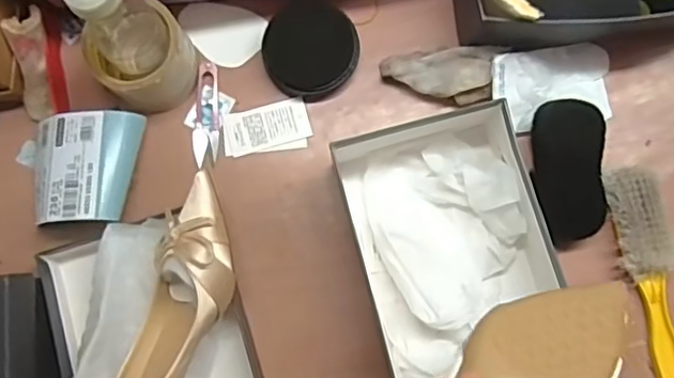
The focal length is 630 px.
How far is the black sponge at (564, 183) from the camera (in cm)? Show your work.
Endpoints: (567, 98), (569, 247)
Actual span ≈ 14.0 cm
Span in pixels = sqrt((569 - 567)^2 + (247 - 98)^2) = 149 px
Depth = focal length * actual span / span in pixels = 630 * 14.0 / 149 = 59.2 cm
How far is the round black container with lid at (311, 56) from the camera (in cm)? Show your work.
Endpoints: (310, 0), (310, 102)
Actual span ≈ 10.3 cm
Span in pixels = 102 - 0 = 102 px
Depth = focal length * actual span / span in pixels = 630 * 10.3 / 102 = 63.6 cm
